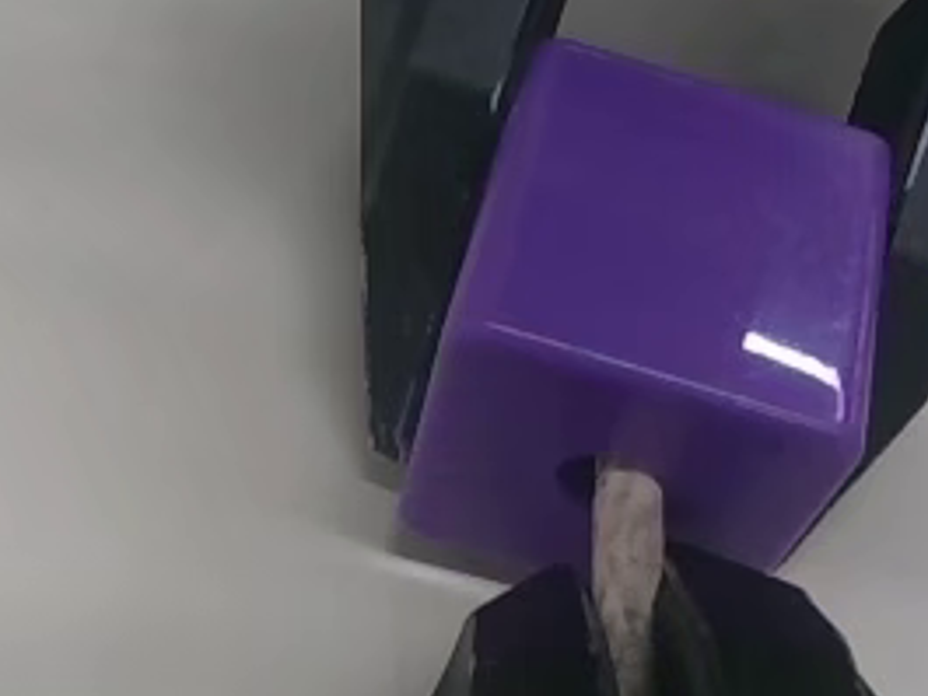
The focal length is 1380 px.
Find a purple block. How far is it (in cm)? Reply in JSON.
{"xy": [670, 320], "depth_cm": 9.1}
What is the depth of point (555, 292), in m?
0.09
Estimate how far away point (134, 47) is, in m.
0.13
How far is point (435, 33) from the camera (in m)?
0.10
